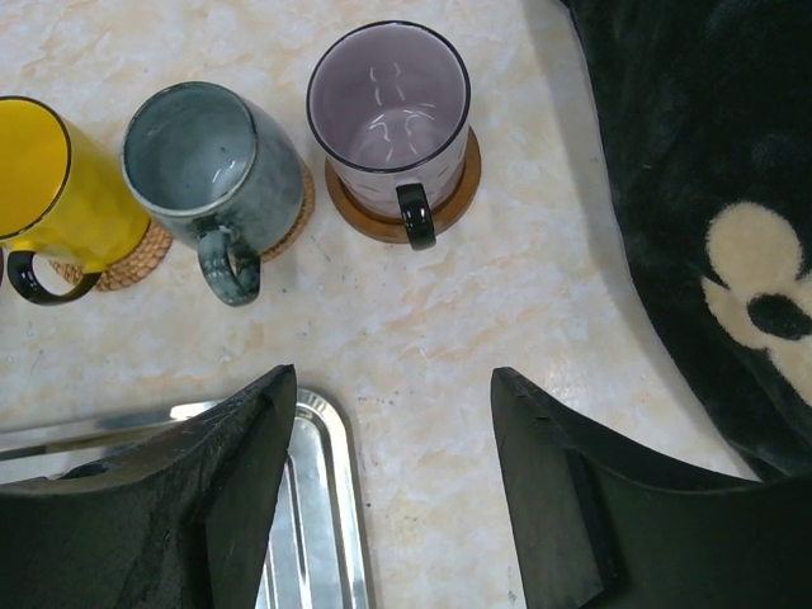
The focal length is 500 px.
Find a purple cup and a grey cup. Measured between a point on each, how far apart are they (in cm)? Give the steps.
Purple cup: pixel (387, 114), depth ~ 33.4 cm
Grey cup: pixel (209, 159), depth ~ 34.3 cm
Difference across the image ~ 12.6 cm
Depth difference = 34.3 - 33.4 = 0.9 cm
Distance = sqrt(difference across the image**2 + depth difference**2) = sqrt(12.6**2 + 0.9**2) = 12.6 cm
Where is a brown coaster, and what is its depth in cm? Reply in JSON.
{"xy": [463, 190], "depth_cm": 34.0}
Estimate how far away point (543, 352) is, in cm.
32.7
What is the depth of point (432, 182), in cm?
27.8
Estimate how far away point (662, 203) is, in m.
0.254
